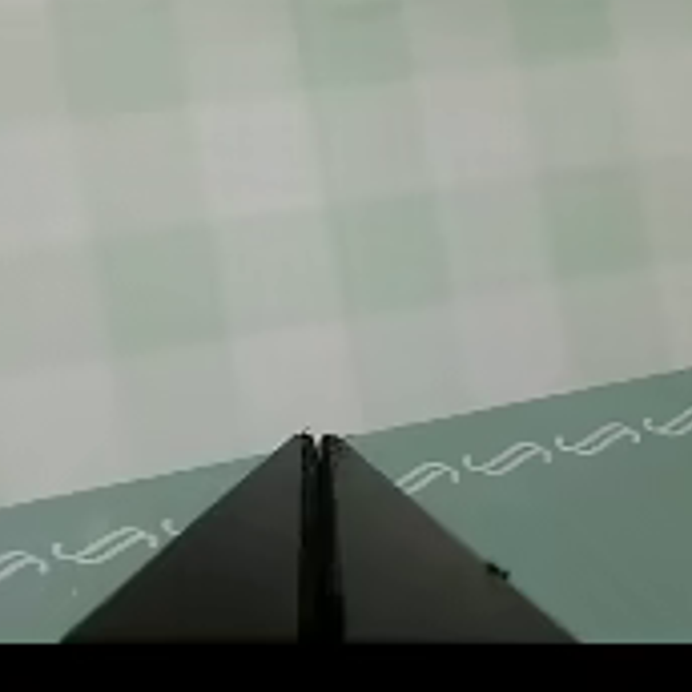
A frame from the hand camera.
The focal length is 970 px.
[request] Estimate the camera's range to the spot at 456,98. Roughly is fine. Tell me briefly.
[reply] Measured from the camera, the spot at 456,98 is 13 in away.
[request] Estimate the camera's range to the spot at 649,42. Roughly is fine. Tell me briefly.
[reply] Measured from the camera, the spot at 649,42 is 14 in away.
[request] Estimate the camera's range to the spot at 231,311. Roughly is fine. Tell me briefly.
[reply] Measured from the camera, the spot at 231,311 is 12 in away.
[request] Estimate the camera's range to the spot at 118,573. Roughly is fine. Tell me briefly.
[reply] Measured from the camera, the spot at 118,573 is 12 in away.
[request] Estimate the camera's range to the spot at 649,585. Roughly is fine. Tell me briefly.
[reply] Measured from the camera, the spot at 649,585 is 14 in away.
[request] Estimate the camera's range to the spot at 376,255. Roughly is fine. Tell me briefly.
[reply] Measured from the camera, the spot at 376,255 is 13 in away.
